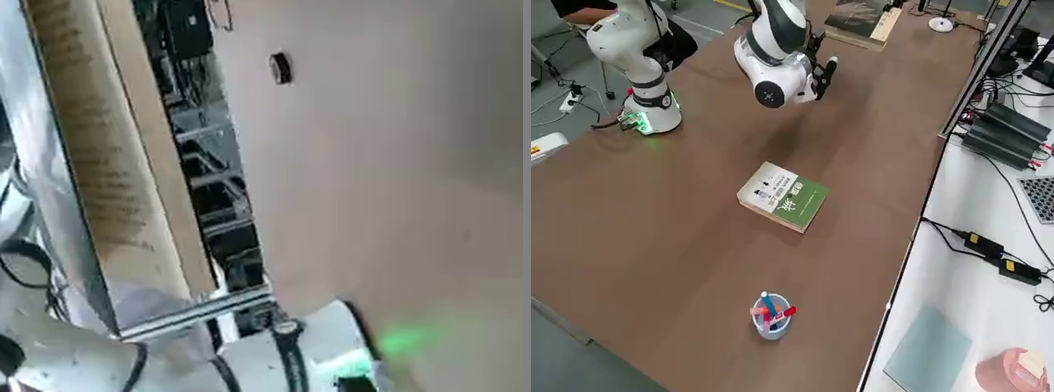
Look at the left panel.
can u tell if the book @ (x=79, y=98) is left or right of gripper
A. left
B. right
A
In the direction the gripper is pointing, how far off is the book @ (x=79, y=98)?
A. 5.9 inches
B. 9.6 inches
A
